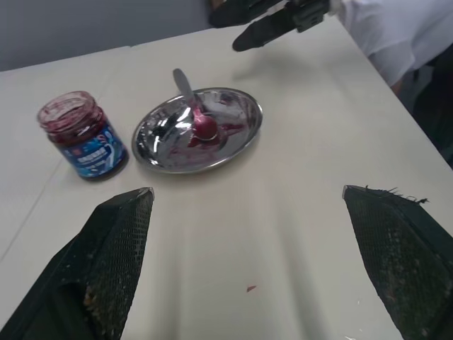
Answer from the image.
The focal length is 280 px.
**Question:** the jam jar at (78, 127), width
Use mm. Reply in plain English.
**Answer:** To grasp the jam jar at (78, 127), the gripper must open about 52 mm.

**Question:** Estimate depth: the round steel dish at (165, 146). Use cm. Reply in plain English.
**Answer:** From where the picture was taken, the round steel dish at (165, 146) is about 31.0 cm away.

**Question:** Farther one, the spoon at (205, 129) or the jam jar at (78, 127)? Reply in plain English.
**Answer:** Looking at the spoon at (205, 129) and the jam jar at (78, 127), the one further back is the spoon.

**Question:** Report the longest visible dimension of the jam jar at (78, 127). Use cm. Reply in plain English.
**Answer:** The longest side of the jam jar at (78, 127) is approximately 9.1 cm.

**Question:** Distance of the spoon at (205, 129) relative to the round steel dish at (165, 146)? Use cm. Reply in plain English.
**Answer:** The distance from the round steel dish at (165, 146) to the spoon at (205, 129) is 4.8 cm.

